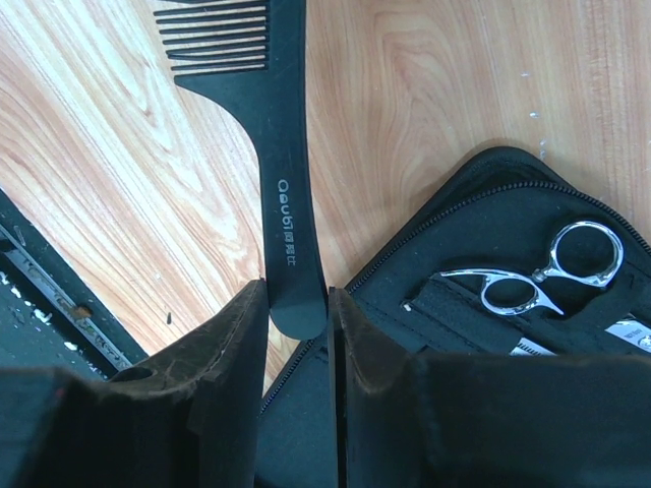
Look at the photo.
Q: Note to self: check how much farther the point at (554, 124) is from the camera than the point at (202, 82). (Unit: mm) Just the number.
A: 38
Q: How far is the point at (494, 130) to the point at (90, 137)? (Unit: mm) Just the number.
A: 152
Q: Judging by depth only, is the point at (108, 324) nearer to the viewer than the point at (90, 137)? Reply YES or NO.
A: NO
Q: Depth to the point at (568, 461), please. (Unit: mm) Just the number.
A: 30
Q: Any idea how far the point at (202, 82) is from the point at (568, 461)? (Unit: mm) Just the number.
A: 114
Q: Estimate the distance from the camera to the point at (494, 130). (Unit: mm) Just the number.
A: 156
Q: Depth estimate for the point at (463, 53), please. (Unit: mm) Just the number.
A: 142
Q: If you measured straight from the point at (554, 124) to the point at (108, 324) with a ruler, what would you get? (Unit: mm) Just the number.
A: 237
